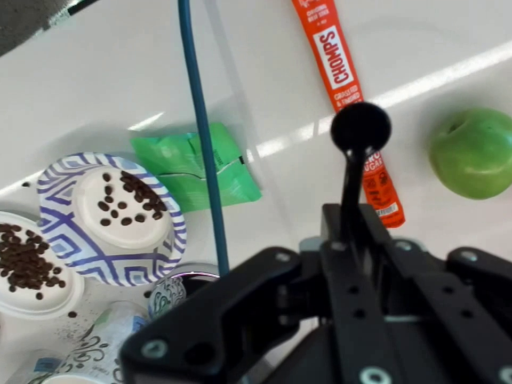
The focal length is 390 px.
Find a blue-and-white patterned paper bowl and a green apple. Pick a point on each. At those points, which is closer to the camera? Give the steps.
Blue-and-white patterned paper bowl: at (126, 255), depth ≈ 42.4 cm
Green apple: at (479, 150), depth ≈ 29.7 cm
Compare the depths: 29.7 < 42.4
Closer: green apple
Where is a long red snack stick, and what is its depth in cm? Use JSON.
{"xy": [337, 67], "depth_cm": 31.6}
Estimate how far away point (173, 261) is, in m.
0.39
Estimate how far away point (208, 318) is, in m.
0.09
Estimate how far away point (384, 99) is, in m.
0.34
